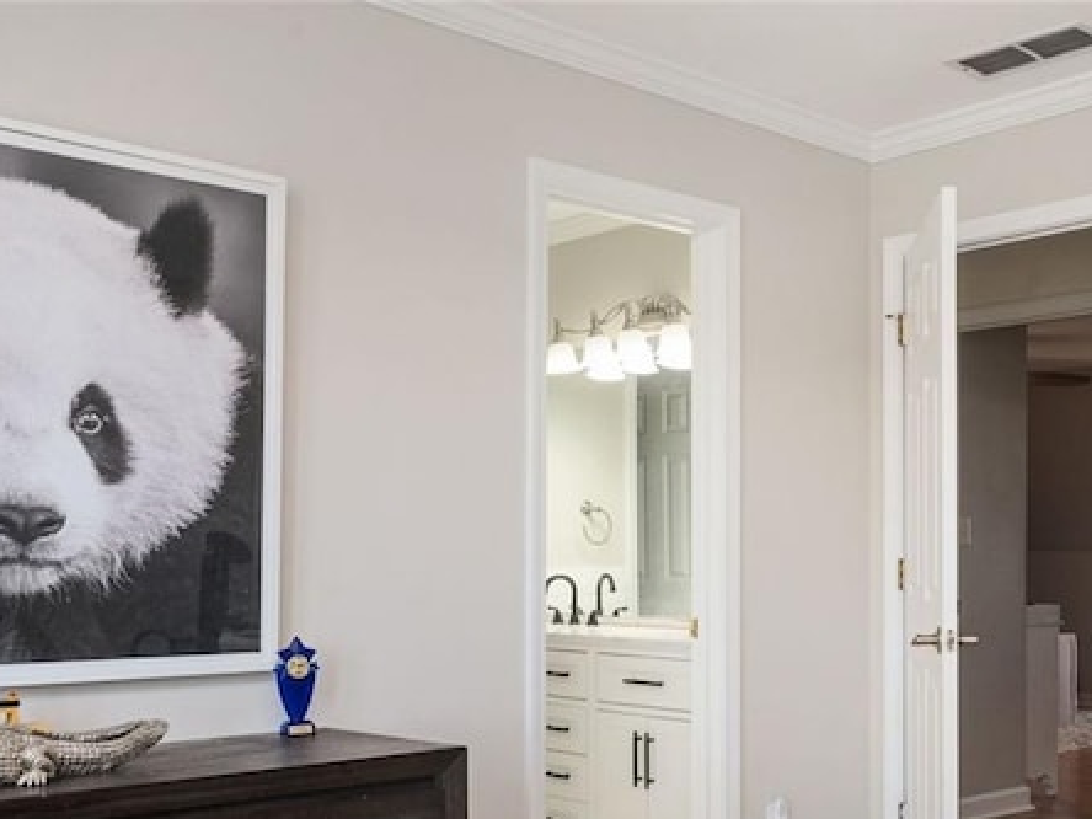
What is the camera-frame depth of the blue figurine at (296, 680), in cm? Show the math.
Edge pixels: (296, 636), (296, 736)
Physical size parallel to the image plane ≈ 20.7 cm
Size in the image = 736 − 636 = 100 px
Focal length ≈ 1370 px
Depth = focal length × physical size ÷ size in the image = 1370 × 20.7 ÷ 100 = 283.6 cm
